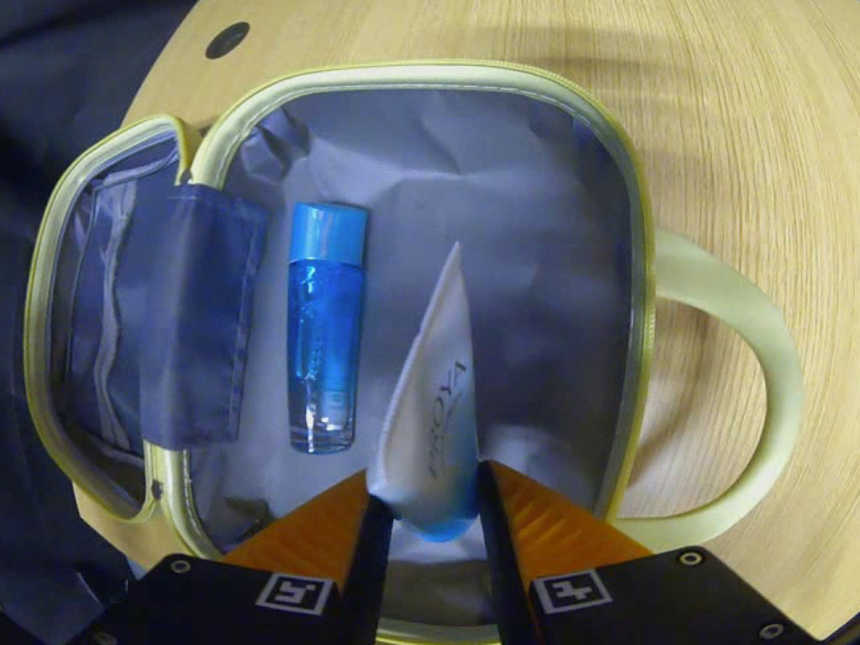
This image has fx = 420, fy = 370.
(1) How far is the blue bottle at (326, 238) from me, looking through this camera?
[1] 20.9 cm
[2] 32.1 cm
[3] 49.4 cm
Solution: [1]
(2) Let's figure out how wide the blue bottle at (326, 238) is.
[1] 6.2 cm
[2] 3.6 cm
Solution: [2]
